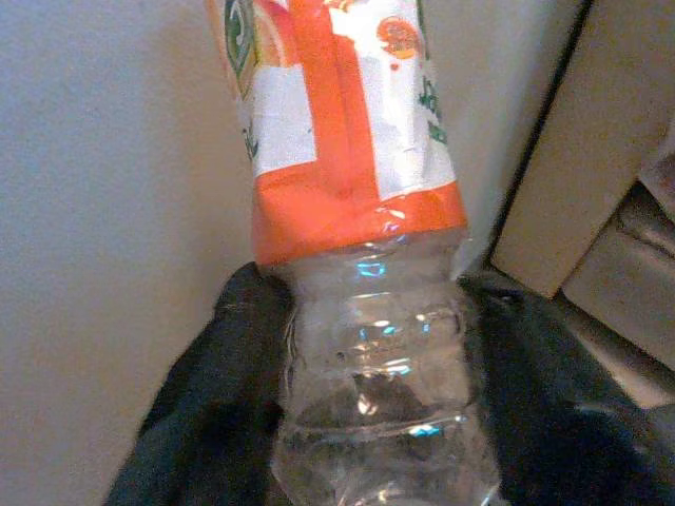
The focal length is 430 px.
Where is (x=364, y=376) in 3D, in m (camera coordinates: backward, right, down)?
(-0.080, 0.004, 0.023)

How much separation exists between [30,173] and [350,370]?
0.461 ft

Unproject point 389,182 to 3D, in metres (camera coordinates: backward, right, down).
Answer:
(-0.080, 0.009, -0.013)

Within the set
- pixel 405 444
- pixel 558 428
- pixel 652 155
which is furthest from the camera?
pixel 652 155

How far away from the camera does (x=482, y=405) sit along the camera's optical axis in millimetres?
83

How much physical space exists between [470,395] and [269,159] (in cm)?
6.0

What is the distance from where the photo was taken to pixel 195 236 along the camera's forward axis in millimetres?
221

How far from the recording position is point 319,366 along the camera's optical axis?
0.08 metres

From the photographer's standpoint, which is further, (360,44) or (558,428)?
(360,44)

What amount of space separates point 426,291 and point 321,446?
0.04m

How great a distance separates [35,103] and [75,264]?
72 millimetres

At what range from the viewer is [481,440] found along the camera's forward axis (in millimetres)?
82

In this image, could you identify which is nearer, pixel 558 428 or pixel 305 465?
pixel 558 428

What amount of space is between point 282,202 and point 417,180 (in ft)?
0.08

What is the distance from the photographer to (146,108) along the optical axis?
0.538ft

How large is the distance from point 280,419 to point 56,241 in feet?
0.46

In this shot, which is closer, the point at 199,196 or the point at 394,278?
the point at 394,278

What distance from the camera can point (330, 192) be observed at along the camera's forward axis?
0.08 m

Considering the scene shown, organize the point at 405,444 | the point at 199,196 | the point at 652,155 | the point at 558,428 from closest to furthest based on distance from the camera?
the point at 558,428 → the point at 405,444 → the point at 199,196 → the point at 652,155

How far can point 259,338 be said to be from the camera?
72mm

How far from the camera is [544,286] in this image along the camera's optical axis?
31.30 inches

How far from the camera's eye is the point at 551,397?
0.201ft

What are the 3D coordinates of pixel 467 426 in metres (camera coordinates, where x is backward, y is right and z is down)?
(-0.082, 0.024, 0.033)
